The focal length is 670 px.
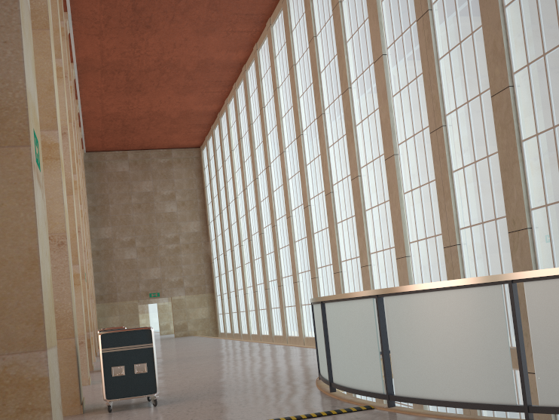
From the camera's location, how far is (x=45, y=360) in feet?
21.3

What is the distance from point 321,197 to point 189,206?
107ft

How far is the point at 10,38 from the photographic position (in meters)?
6.94

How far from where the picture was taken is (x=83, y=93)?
4536 cm

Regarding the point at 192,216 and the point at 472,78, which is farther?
the point at 192,216

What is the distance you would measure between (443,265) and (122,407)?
11.3 meters

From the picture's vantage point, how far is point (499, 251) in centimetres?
1747

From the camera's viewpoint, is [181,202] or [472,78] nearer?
[472,78]

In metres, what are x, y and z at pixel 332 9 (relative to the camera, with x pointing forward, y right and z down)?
(27.89, 2.15, -8.10)

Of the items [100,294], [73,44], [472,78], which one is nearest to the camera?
[472,78]

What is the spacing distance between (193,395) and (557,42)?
11043 millimetres

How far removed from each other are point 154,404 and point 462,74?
1236 cm

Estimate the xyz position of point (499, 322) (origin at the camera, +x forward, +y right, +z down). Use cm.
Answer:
(799, 266, 135)

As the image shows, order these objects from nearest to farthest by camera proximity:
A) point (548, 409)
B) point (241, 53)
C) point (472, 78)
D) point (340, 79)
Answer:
point (548, 409), point (472, 78), point (340, 79), point (241, 53)

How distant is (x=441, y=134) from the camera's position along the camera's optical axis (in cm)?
1987

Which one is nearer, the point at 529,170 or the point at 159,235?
the point at 529,170

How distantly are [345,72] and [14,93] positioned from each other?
69.4 ft

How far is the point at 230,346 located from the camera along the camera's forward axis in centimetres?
3320

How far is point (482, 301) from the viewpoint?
26.9 feet

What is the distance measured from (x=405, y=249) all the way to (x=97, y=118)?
34786 mm

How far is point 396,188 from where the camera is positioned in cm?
2294

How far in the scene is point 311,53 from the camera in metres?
30.7

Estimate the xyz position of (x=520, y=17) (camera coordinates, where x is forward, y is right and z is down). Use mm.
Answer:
(16362, 5734, -4539)
